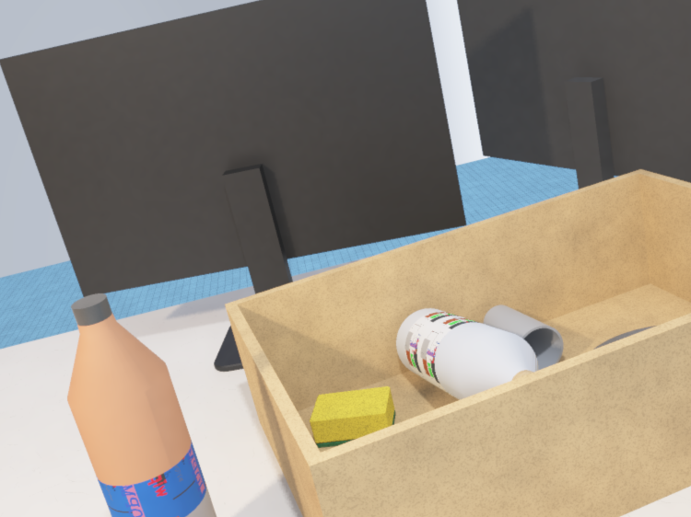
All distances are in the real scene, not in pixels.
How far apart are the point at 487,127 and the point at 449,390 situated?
743mm

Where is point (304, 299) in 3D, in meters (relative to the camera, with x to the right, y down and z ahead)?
(-0.051, 0.051, 1.042)

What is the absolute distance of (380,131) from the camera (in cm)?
117.8

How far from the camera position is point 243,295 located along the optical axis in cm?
151.8

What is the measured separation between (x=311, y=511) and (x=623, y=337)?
478mm

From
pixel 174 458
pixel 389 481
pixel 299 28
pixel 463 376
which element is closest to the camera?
pixel 389 481

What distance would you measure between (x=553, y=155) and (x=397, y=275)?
47.5 centimetres

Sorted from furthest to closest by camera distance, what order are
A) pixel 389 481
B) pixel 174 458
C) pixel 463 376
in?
pixel 463 376 > pixel 174 458 > pixel 389 481

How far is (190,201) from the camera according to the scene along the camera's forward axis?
1232 millimetres

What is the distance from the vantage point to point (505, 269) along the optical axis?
1117 millimetres

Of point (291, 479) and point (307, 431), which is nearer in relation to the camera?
point (307, 431)

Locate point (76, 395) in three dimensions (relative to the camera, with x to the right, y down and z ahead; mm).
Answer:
(-227, 115, 707)

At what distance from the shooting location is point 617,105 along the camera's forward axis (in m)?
1.237

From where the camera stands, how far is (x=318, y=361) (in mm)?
1071

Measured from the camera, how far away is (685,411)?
76.4 cm

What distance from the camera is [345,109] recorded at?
1170 mm

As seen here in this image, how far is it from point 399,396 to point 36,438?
521 mm

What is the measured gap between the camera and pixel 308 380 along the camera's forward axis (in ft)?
3.523

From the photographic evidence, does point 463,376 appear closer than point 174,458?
No

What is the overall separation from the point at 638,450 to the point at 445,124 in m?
0.562

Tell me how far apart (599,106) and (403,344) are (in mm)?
499

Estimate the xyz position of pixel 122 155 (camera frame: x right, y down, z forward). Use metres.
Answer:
(-0.323, -0.150, 1.213)
